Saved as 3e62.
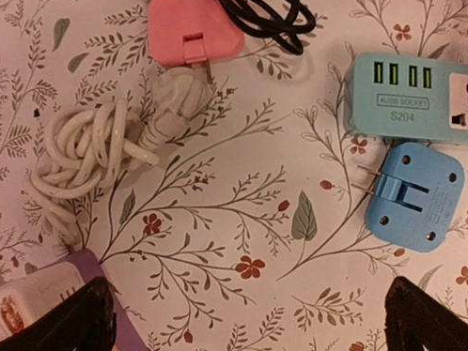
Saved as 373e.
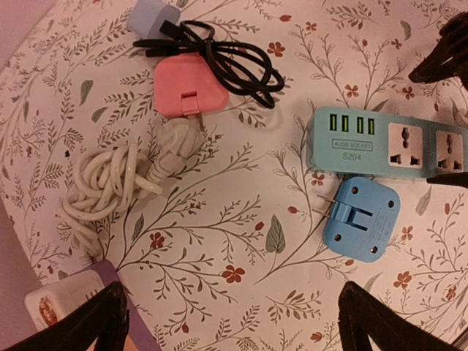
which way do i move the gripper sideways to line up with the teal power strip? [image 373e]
Right
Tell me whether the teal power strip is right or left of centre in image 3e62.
Right
